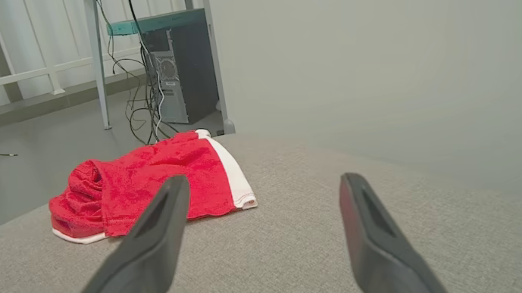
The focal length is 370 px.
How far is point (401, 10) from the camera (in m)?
0.635
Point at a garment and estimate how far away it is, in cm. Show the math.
Pixel: (102, 203)
Opposite edges: (49, 205), (238, 166)
Span in the image = √((238 - 49)² + (205 - 166)²) = 193 px
Actual span ≈ 20.9 cm
Depth = focal length × actual span / span in the image = 370 × 20.9 / 193 = 40.1 cm
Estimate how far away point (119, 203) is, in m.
0.378
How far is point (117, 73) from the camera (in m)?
2.473
